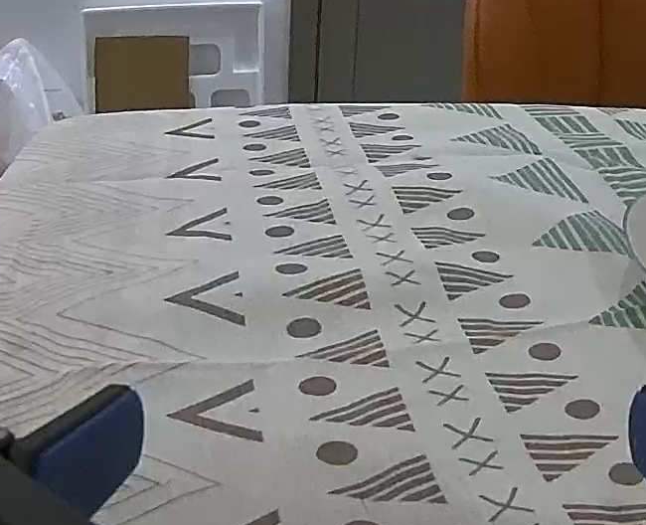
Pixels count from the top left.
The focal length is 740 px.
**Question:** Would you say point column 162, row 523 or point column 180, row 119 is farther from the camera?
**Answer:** Point column 180, row 119

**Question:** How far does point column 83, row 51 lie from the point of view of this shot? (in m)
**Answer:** 1.746 m

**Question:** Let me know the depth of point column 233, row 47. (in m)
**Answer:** 1.794 m

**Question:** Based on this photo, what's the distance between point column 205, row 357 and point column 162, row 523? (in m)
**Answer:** 0.109 m

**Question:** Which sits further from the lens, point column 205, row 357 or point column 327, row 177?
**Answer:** Point column 327, row 177

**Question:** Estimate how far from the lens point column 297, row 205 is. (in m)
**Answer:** 0.511 m

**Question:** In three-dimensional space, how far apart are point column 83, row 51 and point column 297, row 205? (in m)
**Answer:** 1.453 m

